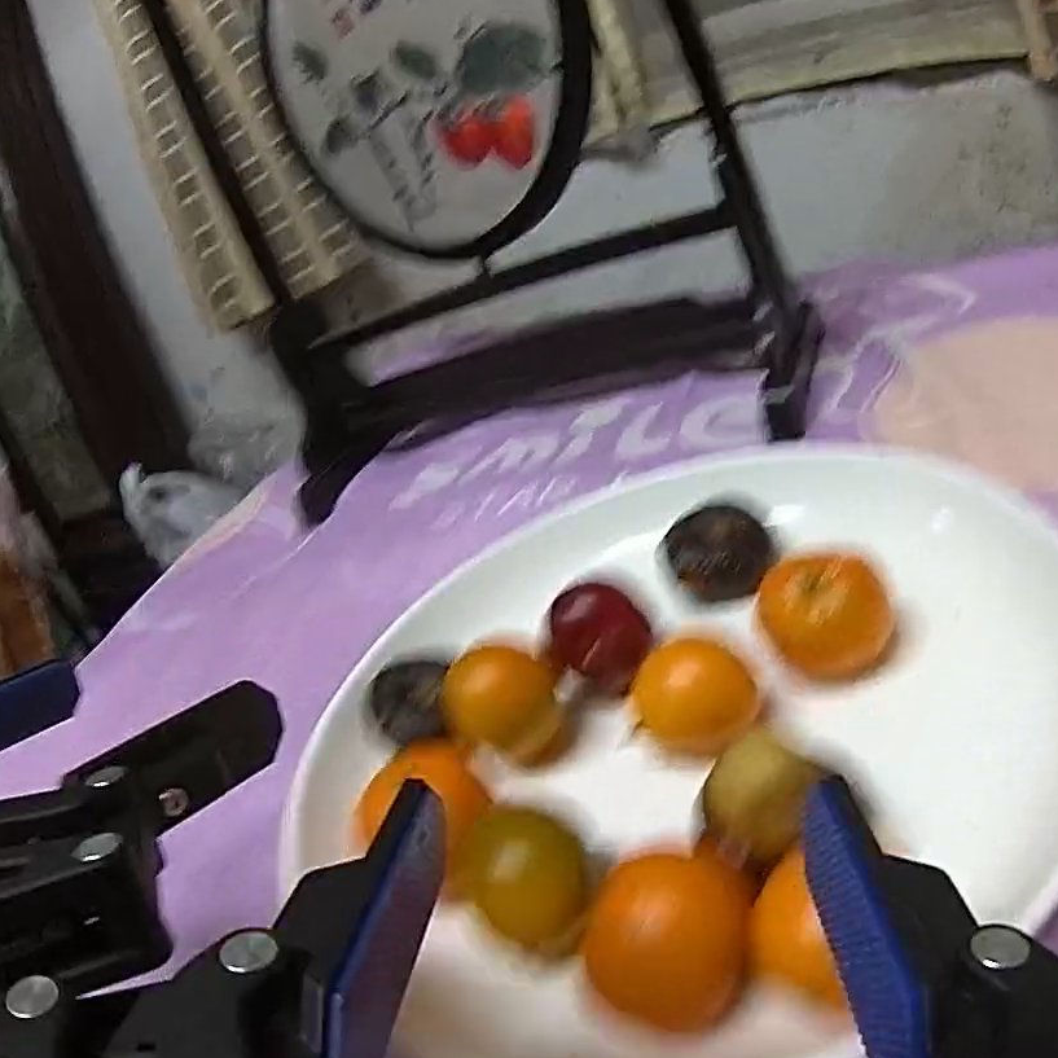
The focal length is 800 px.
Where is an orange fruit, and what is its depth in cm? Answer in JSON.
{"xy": [693, 690], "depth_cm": 22.1}
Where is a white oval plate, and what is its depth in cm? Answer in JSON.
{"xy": [980, 743], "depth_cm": 20.2}
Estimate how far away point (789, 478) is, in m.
0.304
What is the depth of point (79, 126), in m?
1.095
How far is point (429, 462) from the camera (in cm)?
52.9
